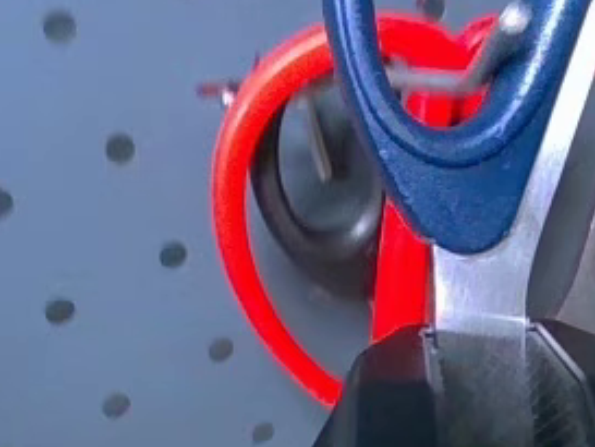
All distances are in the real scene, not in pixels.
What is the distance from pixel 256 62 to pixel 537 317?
0.305ft

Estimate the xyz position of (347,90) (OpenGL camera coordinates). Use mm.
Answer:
(5, 14, -90)

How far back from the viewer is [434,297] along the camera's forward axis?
9.6 centimetres

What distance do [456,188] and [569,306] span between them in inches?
0.81

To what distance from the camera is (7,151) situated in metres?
0.166

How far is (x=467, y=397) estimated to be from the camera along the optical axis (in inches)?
3.75

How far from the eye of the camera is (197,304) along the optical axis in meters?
0.185

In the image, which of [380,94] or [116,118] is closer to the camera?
[380,94]

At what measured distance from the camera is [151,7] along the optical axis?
16.6cm

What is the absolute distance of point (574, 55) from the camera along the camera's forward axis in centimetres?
9.4

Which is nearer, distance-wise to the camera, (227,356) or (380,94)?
(380,94)

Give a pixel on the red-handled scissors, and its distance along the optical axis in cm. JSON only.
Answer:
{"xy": [234, 190], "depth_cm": 15.8}

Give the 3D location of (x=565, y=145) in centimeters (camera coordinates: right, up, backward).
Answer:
(3.0, 0.9, -9.3)

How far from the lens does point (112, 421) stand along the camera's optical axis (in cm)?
18.7

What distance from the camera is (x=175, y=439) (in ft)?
0.631

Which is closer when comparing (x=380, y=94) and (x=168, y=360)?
(x=380, y=94)

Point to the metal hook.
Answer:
[434, 79]

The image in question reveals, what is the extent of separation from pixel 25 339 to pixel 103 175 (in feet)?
0.119

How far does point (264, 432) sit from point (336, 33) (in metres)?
0.130
